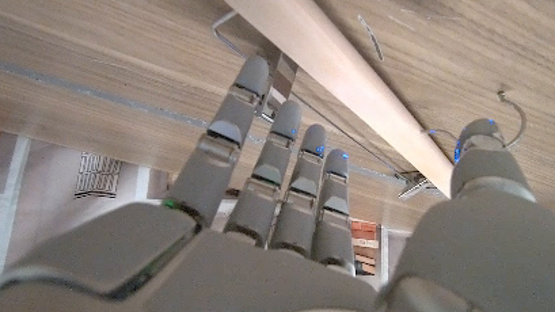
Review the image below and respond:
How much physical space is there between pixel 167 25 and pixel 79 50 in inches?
4.02

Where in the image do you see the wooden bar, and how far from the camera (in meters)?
[324, 52], 0.175 meters

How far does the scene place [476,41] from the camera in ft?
0.548

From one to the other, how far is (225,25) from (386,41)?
0.103 meters

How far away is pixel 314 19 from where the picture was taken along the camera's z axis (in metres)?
0.162

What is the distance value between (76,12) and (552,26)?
0.292 metres

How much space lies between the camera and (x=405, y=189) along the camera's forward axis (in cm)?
40.7

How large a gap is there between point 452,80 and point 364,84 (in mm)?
66

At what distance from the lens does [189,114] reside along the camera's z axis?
337 millimetres

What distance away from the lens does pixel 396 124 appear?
223mm

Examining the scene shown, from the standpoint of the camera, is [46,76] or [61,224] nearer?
[46,76]

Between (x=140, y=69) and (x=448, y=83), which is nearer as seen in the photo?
(x=448, y=83)

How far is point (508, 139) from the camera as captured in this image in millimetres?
245

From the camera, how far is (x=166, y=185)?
595 mm

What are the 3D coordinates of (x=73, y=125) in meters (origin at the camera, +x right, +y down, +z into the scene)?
(-0.265, -0.035, 0.443)

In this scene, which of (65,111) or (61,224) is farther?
(61,224)

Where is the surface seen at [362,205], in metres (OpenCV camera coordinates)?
(0.160, 0.085, 0.536)

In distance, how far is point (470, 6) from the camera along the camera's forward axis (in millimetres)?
149
